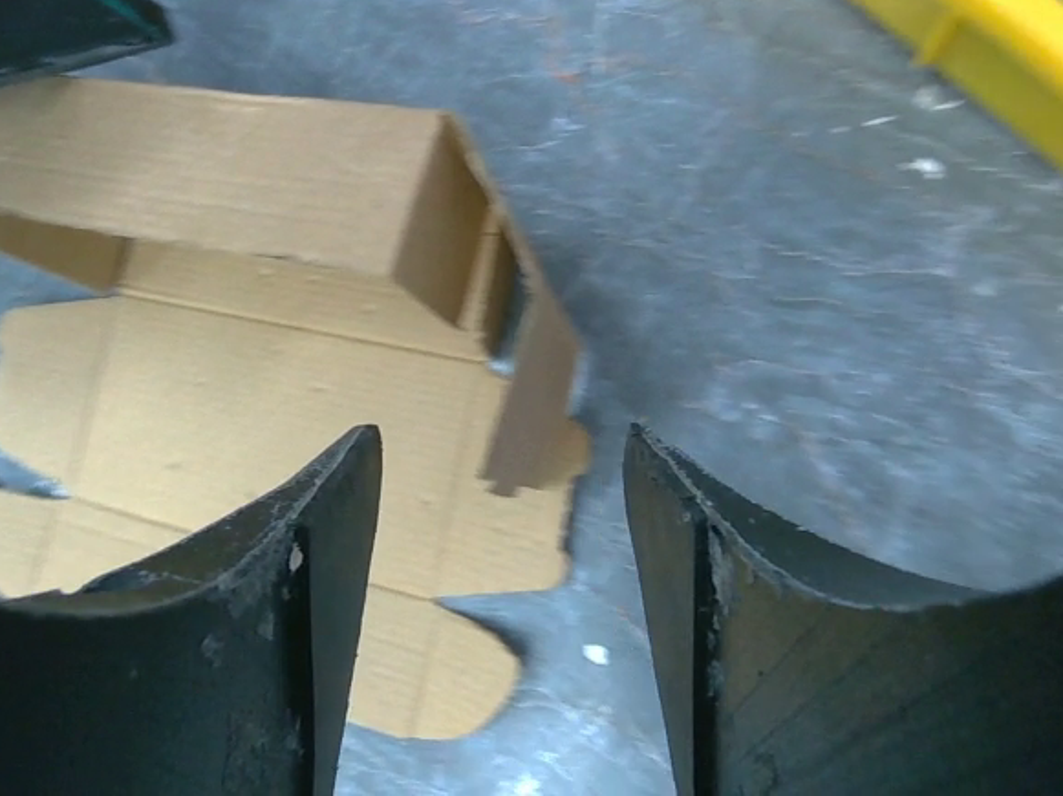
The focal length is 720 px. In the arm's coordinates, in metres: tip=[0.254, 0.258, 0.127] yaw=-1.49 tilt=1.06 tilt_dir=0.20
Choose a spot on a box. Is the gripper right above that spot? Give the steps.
Box: pixel (134, 187)
Where the gripper would land: (567, 457)
Gap right in the picture ≈ -0.110 m
Gap up in the picture ≈ 0.076 m
Picture right, in the arm's axes = (cos(yaw), sin(yaw)) = (cos(-1.49), sin(-1.49)) = (0.081, -0.997)
Picture up, in the arm's axes = (-sin(yaw), cos(yaw)) = (0.997, 0.081)
Move = gap right * picture right + gap up * picture up = -0.110 * (0.081, -0.997) + 0.076 * (0.997, 0.081) = (0.067, 0.116) m
Target = tip + move = (0.254, 0.258) + (0.067, 0.116) = (0.321, 0.374) m
Length of the move = sqrt(0.067^2 + 0.116^2) = 0.134 m
Lined up (within 0.02 m)? 0.134 >= 0.02, so no
